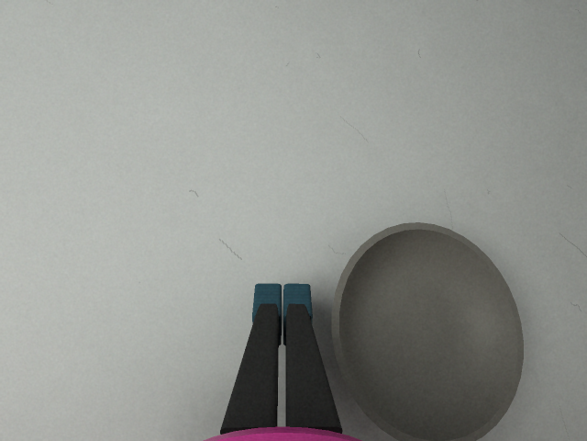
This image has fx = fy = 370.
Prompt: Compute the lateral displacement of the bowl near 427,334 from the center of the fingertips.
Response: 6.3cm right, approximately.

Prompt: How far does the hand need to go straight ahead to be even with the bowl near 427,334?
Response: It's 0.6cm.

Prompt: How distant is the surface at 212,5 from the gripper fingertips?
Response: approx 15.0cm

